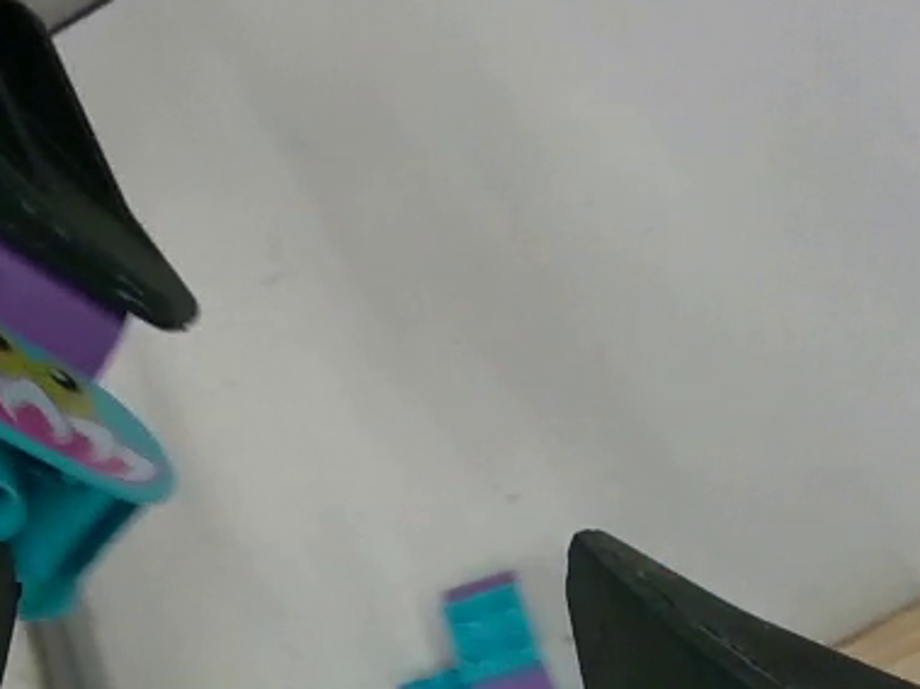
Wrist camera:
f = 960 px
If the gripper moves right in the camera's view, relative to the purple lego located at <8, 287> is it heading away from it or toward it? Away from it.
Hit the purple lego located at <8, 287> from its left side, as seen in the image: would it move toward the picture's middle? Yes.
